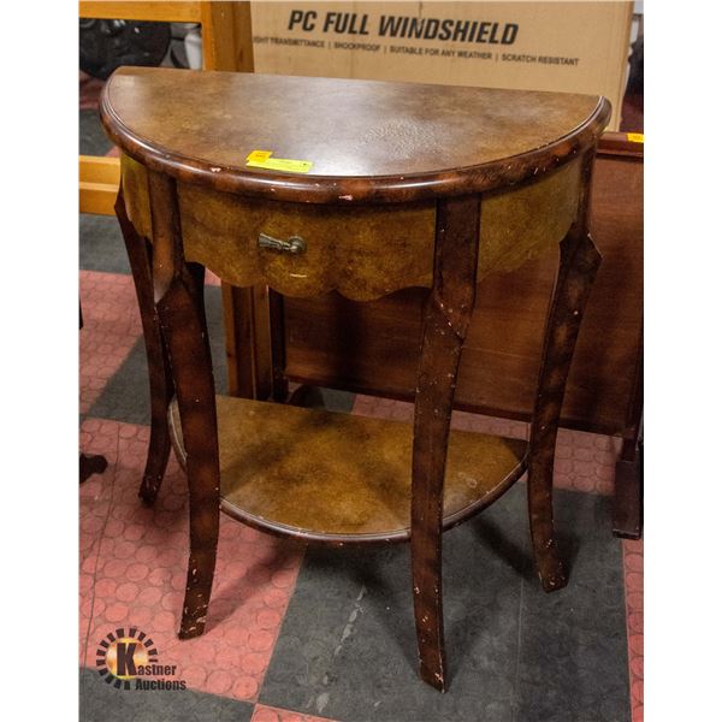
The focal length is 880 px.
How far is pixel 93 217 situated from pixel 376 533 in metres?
1.98

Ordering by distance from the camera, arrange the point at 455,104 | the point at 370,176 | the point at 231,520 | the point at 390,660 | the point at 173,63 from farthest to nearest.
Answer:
the point at 173,63 > the point at 231,520 > the point at 390,660 > the point at 455,104 > the point at 370,176

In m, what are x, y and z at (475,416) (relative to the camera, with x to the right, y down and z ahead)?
(0.28, 0.14, 2.14)

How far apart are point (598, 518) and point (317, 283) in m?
1.01

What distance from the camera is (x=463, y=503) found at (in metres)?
1.51

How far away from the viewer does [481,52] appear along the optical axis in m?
2.18

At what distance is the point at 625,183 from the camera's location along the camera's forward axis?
5.42ft

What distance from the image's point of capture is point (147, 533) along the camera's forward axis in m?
1.82

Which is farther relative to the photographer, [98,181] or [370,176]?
[98,181]

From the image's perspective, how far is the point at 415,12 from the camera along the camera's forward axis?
2166 mm

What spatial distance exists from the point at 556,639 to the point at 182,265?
0.96 m

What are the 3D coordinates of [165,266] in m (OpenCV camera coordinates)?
(-0.27, -0.13, 1.22)

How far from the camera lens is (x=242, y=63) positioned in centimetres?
181

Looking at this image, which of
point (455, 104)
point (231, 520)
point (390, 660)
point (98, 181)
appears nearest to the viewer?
point (455, 104)

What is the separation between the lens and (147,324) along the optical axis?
1.63 meters

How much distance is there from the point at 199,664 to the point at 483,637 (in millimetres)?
513

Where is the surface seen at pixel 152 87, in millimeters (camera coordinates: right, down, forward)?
(-324, -424, 1369)

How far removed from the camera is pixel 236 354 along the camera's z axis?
1989mm

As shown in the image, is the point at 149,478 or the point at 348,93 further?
the point at 149,478

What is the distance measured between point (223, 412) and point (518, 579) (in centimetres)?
66

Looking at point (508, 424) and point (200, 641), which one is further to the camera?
point (508, 424)

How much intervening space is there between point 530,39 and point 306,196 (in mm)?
1316

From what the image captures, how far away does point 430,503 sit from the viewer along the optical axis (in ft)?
4.42
